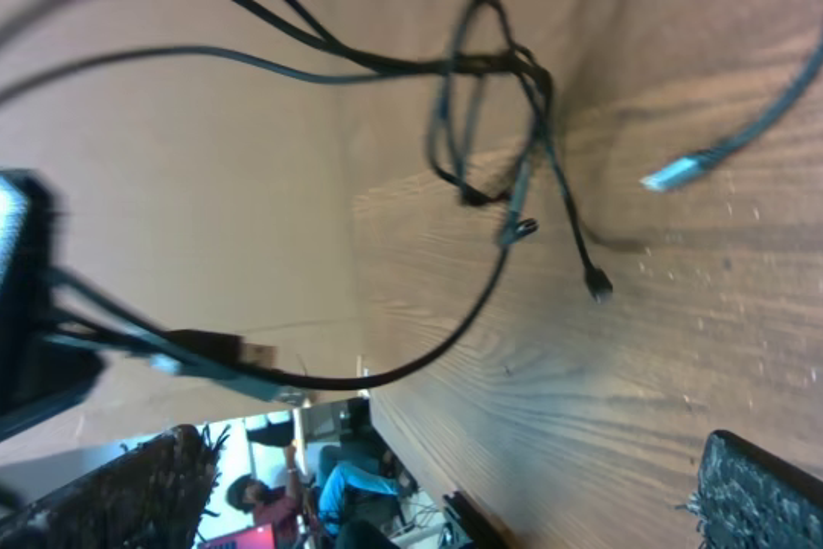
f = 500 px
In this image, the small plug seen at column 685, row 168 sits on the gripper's right.
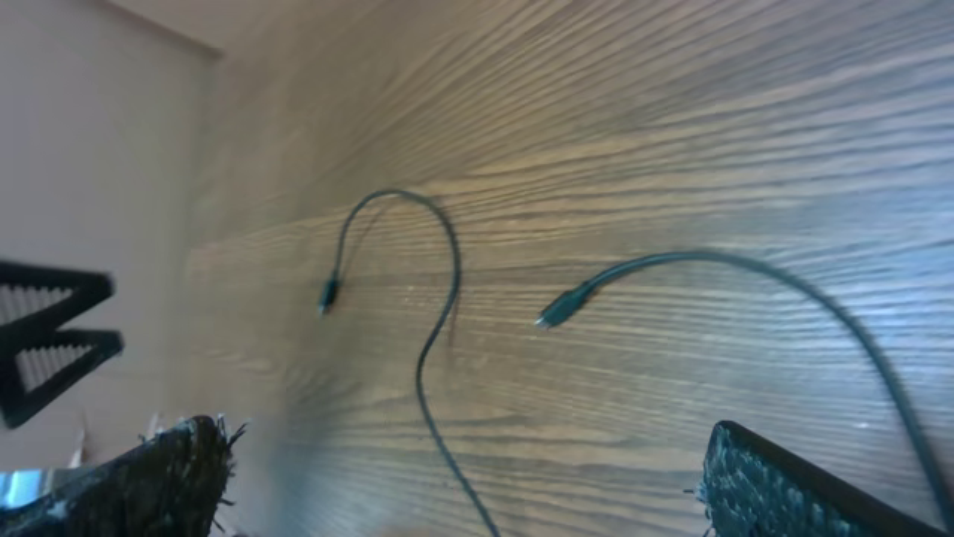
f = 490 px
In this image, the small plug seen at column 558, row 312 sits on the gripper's right.
